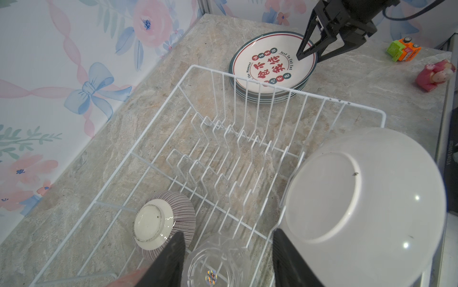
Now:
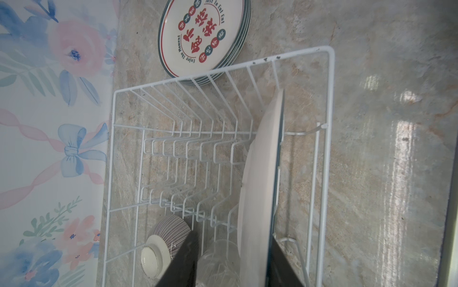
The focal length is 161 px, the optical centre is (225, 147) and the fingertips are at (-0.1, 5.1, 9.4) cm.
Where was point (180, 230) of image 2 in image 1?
[186, 207]
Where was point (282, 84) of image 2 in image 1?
[315, 132]
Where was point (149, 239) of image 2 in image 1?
[153, 202]
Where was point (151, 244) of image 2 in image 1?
[156, 206]
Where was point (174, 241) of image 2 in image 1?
[180, 214]
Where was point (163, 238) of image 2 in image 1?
[171, 206]
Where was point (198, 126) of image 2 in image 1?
[234, 130]
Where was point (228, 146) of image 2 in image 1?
[258, 156]
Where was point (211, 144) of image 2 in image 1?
[241, 148]
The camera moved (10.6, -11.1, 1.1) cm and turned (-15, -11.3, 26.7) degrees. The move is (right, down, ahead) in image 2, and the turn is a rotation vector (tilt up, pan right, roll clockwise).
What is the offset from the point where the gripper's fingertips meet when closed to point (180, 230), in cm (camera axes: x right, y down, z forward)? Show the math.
In image 1: (186, 207)
Lens distortion: small
Without the rotation = (186, 207) rotated by (15, 11.3, -26.7) degrees = (238, 166)
Parallax in y = 166 - 230 = -64 px
Pixels from centre = 166 - 147 = 19 px
Depth = (focal length * move down - pixels from centre * move ahead) / parallax = (161 * (-11.1) - 19 * 1.1) / (-64) = (-1787.1 - 20.9) / (-64) = -1808 / (-64) = 28.2 cm
Right of the camera ~ -8.0 cm
Down from the camera ~ 13.6 cm
Offset = (right, down, depth) - fingertips = (-8.0, 13.6, 28.2) - (-0.1, 5.1, 9.4) = (-7.9, 8.5, 18.8) cm
Between the fingers? no
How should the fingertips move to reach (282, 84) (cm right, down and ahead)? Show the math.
In image 1: (315, 132)
Lens distortion: small
Without the rotation = (315, 132) rotated by (15, 11.3, -26.7) degrees = (342, 24)
Parallax in x = 342 - 282 = 60 px
Pixels from centre = 342 - 225 = 117 px
Depth = (focal length * move right - pixels from centre * move ahead) / parallax = (161 * 10.6 - 117 * 1.1) / 60 = (1706.6 - 128.7) / 60 = 1577.9 / 60 = 26.3 cm
Right of the camera ~ 9.4 cm
Down from the camera ~ -9.6 cm
Offset = (right, down, depth) - fingertips = (9.4, -9.6, 26.3) - (-0.1, 5.1, 9.4) = (9.5, -14.7, 16.9) cm
Between the fingers? no
